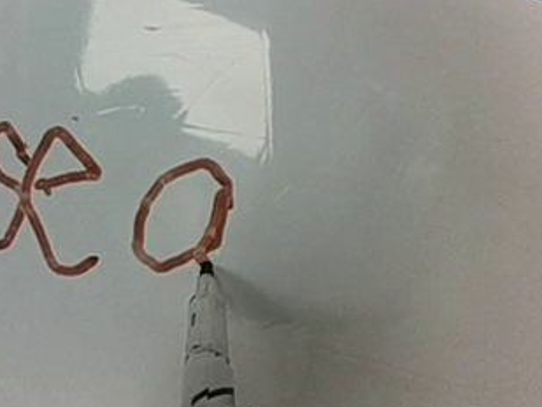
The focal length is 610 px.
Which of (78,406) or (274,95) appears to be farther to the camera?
(78,406)

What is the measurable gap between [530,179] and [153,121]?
0.09 m

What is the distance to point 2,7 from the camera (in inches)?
5.16

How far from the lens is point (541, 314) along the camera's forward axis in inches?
5.68

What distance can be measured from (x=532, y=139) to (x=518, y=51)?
0.02m

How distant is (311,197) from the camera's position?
0.14 metres

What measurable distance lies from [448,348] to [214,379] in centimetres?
6.9

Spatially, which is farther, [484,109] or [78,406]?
[78,406]

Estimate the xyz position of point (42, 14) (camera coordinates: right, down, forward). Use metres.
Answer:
(-0.054, -0.044, 0.131)

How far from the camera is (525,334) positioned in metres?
0.15

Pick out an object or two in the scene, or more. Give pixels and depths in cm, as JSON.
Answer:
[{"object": "marker", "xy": [206, 362], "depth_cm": 11.3}]

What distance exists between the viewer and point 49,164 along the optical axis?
0.462 feet

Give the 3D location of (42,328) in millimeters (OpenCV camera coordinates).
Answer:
(-61, 35, 153)

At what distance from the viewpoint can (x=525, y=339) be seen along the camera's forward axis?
0.480 feet

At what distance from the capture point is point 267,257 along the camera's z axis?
0.14 m

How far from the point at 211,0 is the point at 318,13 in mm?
24

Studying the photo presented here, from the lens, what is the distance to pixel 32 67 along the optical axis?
13.5 cm
